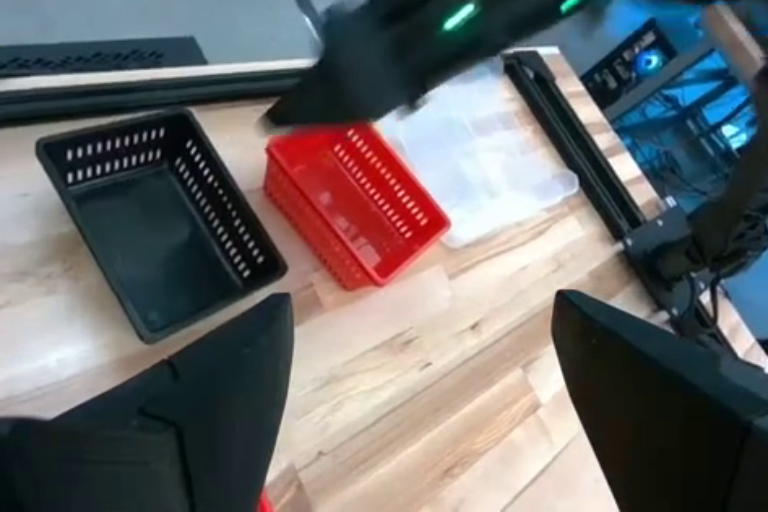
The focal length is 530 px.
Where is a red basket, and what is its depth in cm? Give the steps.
Position in the image: (358, 205)
Endpoints: (300, 235), (397, 156)
Apparent size = √((397 − 300)² + (235 − 156)²) = 125 px
Actual size ≈ 12.1 cm
Depth = focal length × actual size / apparent size = 530 × 12.1 / 125 = 51.3 cm
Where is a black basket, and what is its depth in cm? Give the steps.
Position in the image: (166, 220)
Endpoints: (111, 123), (217, 308)
Apparent size = √((217 − 111)² + (308 − 123)²) = 213 px
Actual size ≈ 16.0 cm
Depth = focal length × actual size / apparent size = 530 × 16.0 / 213 = 39.8 cm
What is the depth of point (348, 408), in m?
0.433
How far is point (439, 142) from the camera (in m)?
0.649
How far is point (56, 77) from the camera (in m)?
0.429
